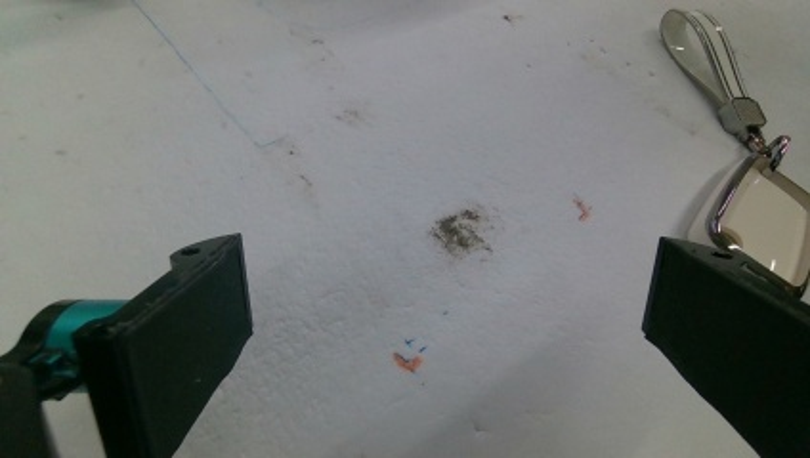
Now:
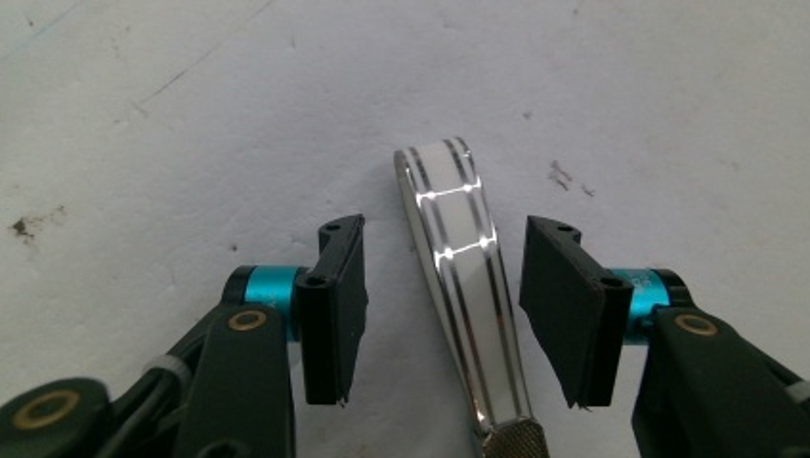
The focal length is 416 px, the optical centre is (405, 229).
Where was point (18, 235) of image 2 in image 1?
[504, 20]
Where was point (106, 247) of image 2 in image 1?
[539, 30]
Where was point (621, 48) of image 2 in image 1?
[748, 20]
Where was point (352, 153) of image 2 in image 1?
[635, 26]
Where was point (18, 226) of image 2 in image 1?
[504, 18]
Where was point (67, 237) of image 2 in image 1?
[523, 24]
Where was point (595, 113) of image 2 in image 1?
[741, 36]
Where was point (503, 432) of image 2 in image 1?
[739, 99]
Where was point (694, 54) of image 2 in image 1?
[786, 27]
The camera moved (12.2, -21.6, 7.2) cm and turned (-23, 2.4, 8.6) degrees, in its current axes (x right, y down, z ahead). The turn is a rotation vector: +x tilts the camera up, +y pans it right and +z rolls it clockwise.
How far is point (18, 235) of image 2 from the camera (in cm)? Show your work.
Same point in image 1: (504, 20)
Lens distortion: small
Corrected for the turn = (504, 20) rotated by (23, -2.4, -8.6) degrees = (460, -275)
Disparity in y = -275 - 235 = -510 px
Pixels from centre = -275 - 229 = -504 px
Depth = (focal length × move down - pixels from centre × move ahead) / disparity = (416 × (-21.6) - (-504) × 7.2) / (-510) = (-8985.6 - (-3628.8)) / (-510) = -5356.8 / (-510) = 10.5 cm
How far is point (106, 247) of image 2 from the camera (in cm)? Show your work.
Same point in image 1: (539, 30)
Lens distortion: small
Corrected for the turn = (539, 30) rotated by (23, -2.4, -8.6) degrees = (508, -263)
Disparity in y = -263 - 247 = -510 px
Pixels from centre = -263 - 229 = -492 px
Depth = (focal length × move down - pixels from centre × move ahead) / disparity = (416 × (-21.6) - (-492) × 7.2) / (-510) = (-8985.6 - (-3542.4)) / (-510) = -5443.2 / (-510) = 10.7 cm
